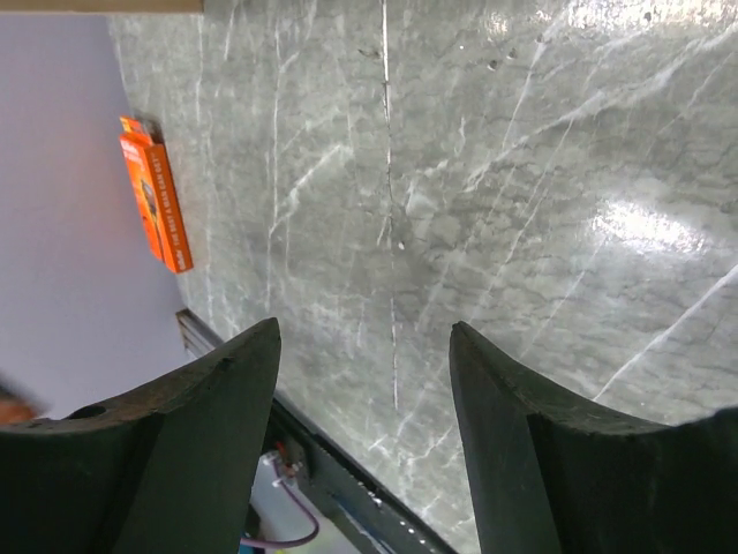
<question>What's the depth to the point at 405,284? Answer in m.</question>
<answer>0.301 meters.</answer>
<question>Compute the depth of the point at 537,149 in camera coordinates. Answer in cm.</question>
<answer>Looks like 20.1 centimeters.</answer>
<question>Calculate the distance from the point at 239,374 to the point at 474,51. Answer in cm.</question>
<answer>roughly 17.9 centimeters</answer>
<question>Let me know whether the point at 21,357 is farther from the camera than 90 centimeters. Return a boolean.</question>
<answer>False</answer>
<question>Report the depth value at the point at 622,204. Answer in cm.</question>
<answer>Maybe 18.2 centimeters.</answer>
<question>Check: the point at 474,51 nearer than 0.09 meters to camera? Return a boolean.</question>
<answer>False</answer>
